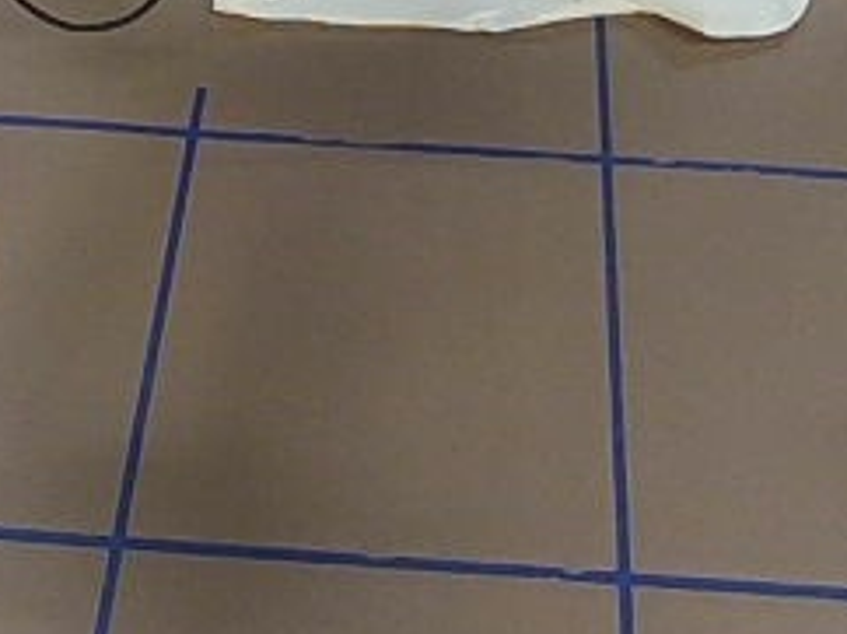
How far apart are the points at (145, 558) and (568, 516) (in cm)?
33.6
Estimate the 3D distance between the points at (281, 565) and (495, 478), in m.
0.19
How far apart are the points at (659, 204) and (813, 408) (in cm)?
23.1
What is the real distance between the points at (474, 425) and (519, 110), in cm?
33.8
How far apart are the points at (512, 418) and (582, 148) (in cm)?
29.2
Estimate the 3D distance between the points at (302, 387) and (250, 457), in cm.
7.5
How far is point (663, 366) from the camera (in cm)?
110.7
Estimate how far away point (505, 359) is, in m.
1.11
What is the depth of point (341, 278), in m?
1.16
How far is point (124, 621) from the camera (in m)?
0.98
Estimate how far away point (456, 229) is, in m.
1.19
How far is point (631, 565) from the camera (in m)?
1.01
